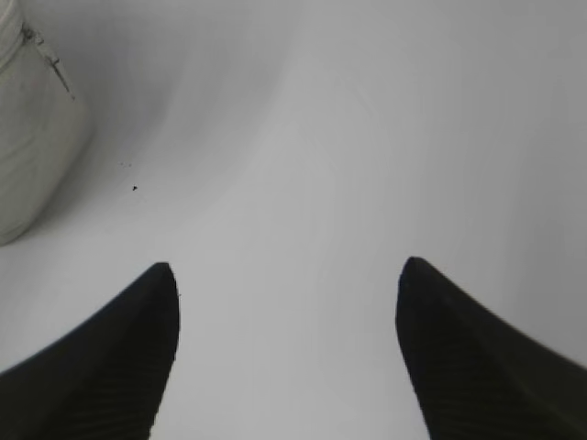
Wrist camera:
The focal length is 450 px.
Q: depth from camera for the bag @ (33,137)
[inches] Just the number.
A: 10.5
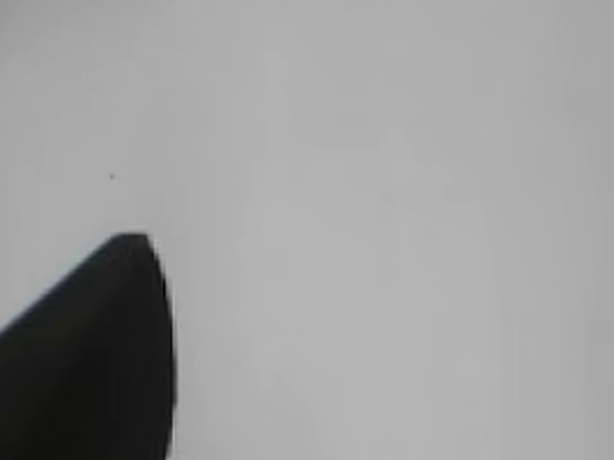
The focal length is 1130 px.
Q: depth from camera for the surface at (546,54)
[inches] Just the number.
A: 15.2
